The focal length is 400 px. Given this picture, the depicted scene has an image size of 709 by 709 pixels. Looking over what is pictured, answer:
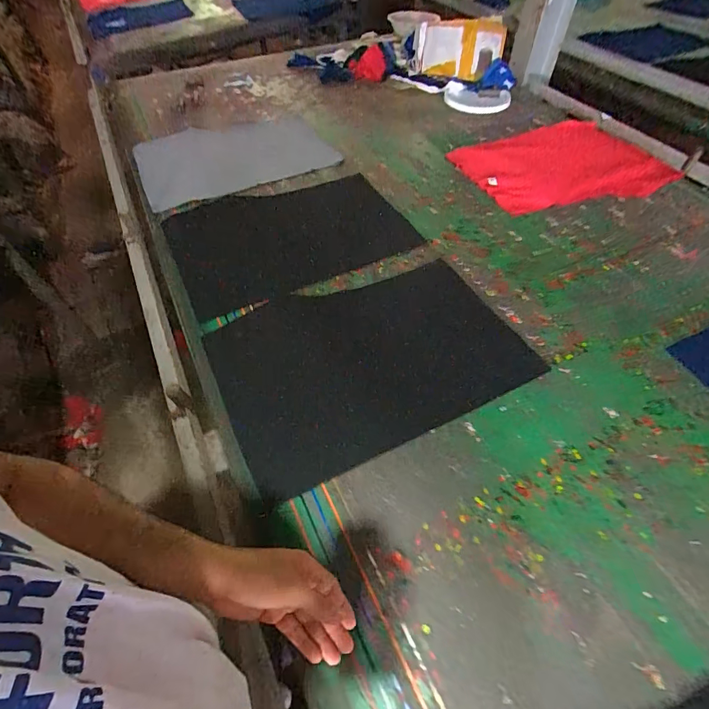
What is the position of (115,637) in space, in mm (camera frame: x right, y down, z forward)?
(-151, 180, 257)

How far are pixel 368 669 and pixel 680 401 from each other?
57.2 cm

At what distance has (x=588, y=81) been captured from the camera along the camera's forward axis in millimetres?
1483

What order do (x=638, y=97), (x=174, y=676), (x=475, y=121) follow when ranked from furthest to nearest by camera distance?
(x=638, y=97) > (x=475, y=121) > (x=174, y=676)

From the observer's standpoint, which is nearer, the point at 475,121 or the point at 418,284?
the point at 418,284

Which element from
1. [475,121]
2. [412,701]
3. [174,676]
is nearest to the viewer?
[174,676]

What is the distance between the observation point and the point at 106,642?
25.0 cm

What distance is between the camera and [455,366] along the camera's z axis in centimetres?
74.7

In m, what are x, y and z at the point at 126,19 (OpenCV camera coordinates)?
(-1.013, -1.490, 1.801)

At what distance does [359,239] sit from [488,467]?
2.244 ft

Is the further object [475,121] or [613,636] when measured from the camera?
[475,121]

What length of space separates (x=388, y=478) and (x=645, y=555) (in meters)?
0.32

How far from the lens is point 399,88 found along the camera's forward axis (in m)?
1.27

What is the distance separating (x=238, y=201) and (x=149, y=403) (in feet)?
3.74

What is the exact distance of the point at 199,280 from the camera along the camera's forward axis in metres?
1.12

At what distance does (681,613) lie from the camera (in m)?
0.45

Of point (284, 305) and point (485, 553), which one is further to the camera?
point (284, 305)

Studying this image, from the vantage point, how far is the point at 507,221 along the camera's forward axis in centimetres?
87.3

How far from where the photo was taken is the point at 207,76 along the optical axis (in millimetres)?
1227

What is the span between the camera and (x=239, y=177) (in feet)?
4.43

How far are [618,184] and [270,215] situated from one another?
2.660ft

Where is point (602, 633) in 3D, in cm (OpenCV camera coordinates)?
(27.2, 30.6, 44.4)

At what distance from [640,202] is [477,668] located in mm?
948
